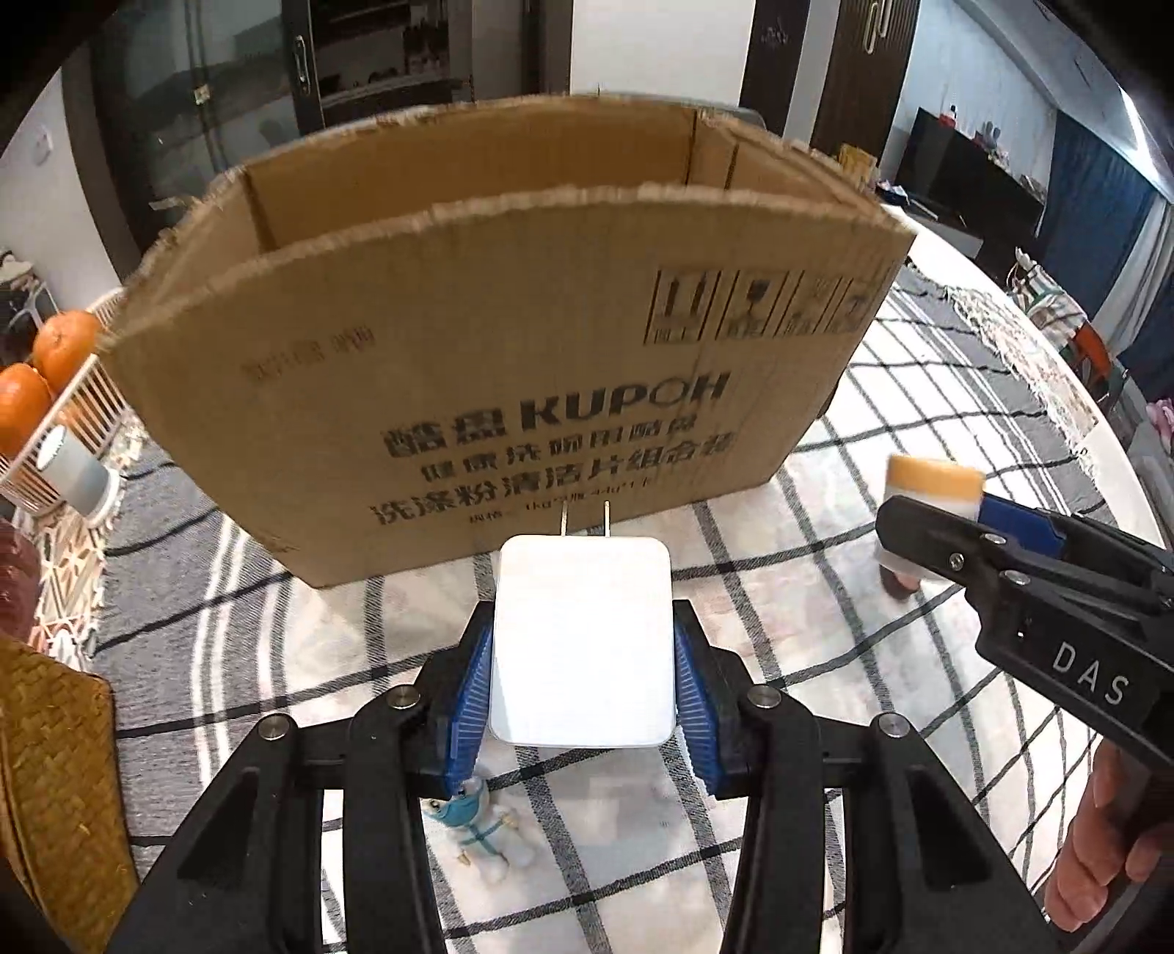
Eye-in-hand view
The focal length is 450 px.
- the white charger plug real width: 4.3 cm
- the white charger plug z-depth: 10.2 cm
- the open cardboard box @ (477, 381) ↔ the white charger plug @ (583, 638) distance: 6.6 cm
